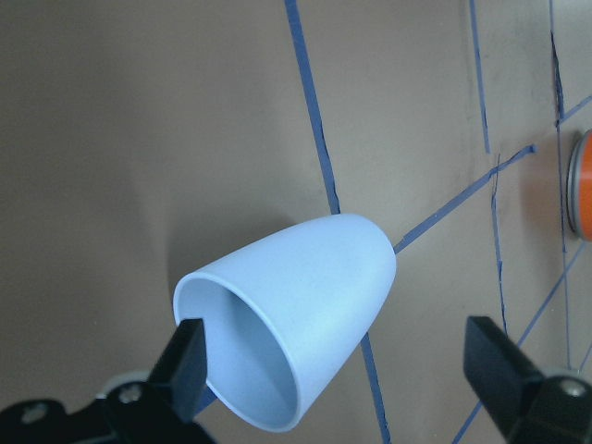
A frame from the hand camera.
Question: left/right + up/down from the tool axis to the cup at pixel <287, 305>
Answer: 18 mm left, then 3 mm up.

Question: Distance from the jaw tips to the cup at pixel <287, 305> along the approach axis?
Answer: Approximately 11 mm.

